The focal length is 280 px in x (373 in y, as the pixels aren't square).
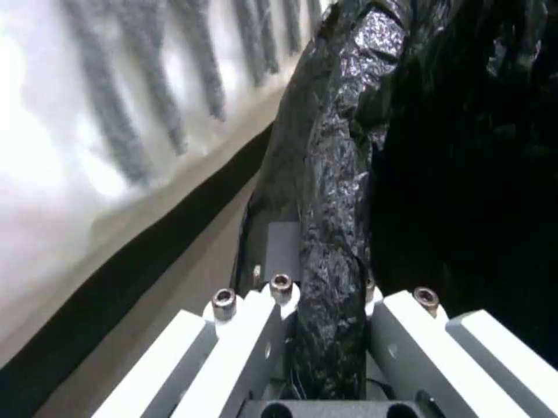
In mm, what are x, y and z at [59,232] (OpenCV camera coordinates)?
(-144, 11, 184)

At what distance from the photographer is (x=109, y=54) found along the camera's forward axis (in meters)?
0.19

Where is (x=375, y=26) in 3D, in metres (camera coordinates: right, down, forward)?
(0.045, -0.065, 0.132)

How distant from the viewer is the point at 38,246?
0.18 metres

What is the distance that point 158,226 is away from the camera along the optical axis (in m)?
0.28

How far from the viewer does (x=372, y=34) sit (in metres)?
0.13

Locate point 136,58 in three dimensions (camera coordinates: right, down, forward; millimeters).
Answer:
(-103, -82, 202)

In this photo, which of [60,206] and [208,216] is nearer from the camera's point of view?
[60,206]

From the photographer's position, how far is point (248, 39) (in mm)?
279

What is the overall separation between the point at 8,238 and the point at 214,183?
191 mm

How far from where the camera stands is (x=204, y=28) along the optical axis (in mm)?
244

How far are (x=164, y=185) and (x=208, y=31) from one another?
109 mm

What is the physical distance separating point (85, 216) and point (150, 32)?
0.363 ft

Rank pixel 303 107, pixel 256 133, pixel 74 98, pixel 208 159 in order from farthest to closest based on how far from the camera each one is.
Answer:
pixel 256 133 → pixel 208 159 → pixel 74 98 → pixel 303 107

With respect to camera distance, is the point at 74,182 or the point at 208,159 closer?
the point at 74,182

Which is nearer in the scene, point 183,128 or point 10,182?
point 10,182

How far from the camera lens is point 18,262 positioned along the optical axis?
0.570 feet

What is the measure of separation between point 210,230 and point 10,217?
0.23 meters

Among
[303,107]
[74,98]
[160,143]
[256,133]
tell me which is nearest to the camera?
[303,107]

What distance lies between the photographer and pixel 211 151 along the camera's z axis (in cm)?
28.4

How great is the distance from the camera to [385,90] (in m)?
0.12

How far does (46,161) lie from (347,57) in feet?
0.58
